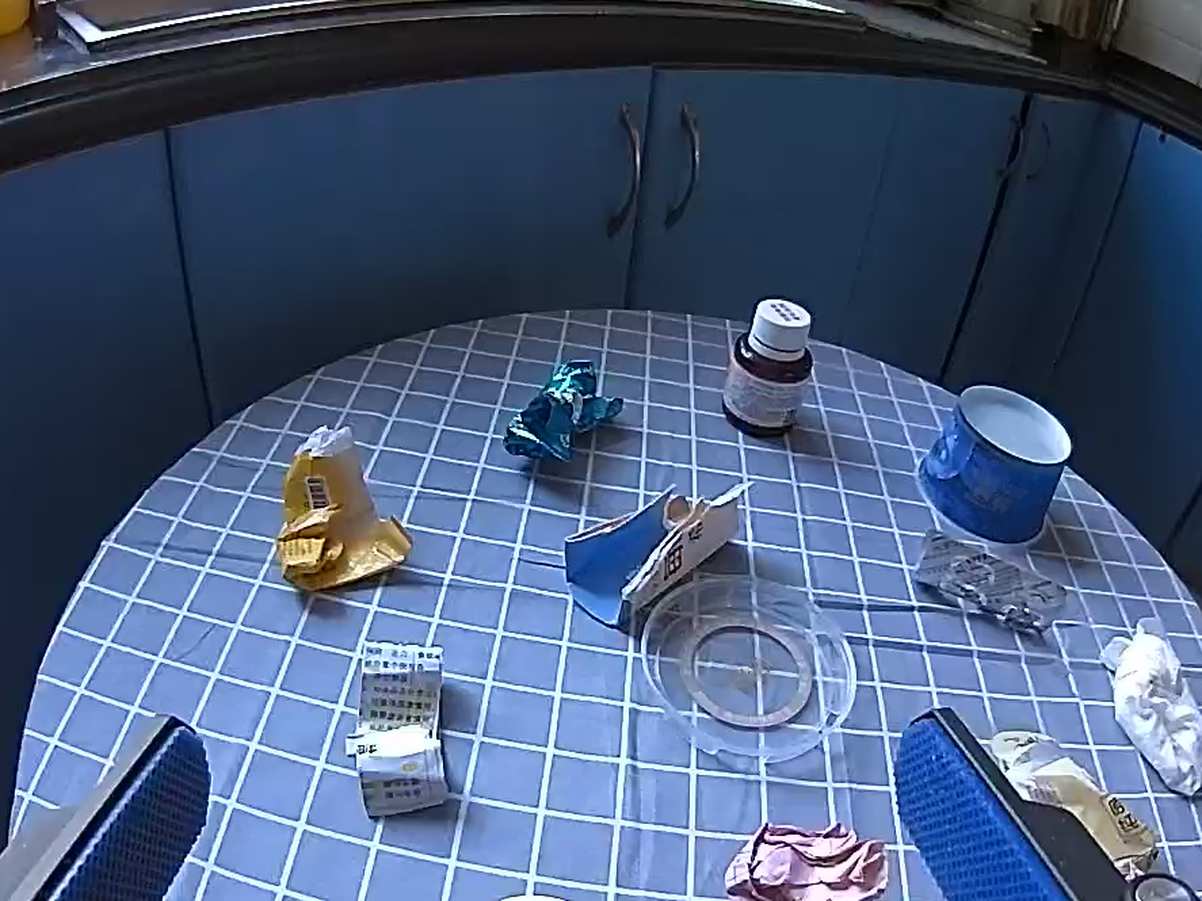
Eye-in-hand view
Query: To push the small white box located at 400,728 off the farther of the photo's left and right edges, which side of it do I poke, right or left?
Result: left
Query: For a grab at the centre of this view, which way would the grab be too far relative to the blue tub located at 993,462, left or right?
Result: left
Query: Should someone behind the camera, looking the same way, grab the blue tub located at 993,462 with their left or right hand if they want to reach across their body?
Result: left
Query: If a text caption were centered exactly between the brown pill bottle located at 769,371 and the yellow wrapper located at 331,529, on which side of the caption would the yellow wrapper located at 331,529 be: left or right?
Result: left
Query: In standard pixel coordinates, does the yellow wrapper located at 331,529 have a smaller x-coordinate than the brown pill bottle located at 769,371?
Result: yes
